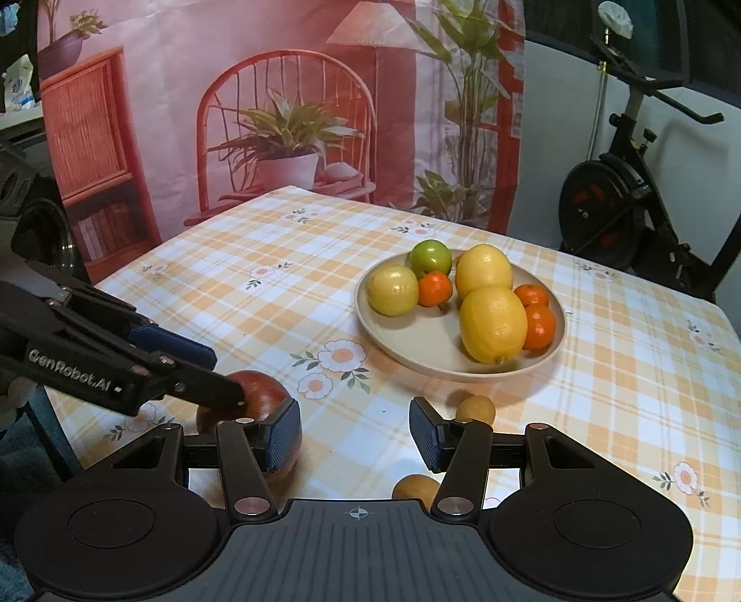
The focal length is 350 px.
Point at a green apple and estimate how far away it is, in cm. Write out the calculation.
Position in the image: (430, 255)
Opposite edges: (407, 262), (451, 255)
Apparent size = sqrt((451 - 407)^2 + (262 - 255)^2) = 45 px
Real size: about 4.5 cm
Depth = focal length * real size / apparent size = 350 * 4.5 / 45 = 35.0 cm
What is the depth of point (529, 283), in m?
0.33
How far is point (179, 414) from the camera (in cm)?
23.6
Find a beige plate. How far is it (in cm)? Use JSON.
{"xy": [423, 339], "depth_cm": 28.9}
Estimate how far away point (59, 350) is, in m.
0.09
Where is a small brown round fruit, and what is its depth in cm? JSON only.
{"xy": [480, 408], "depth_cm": 20.7}
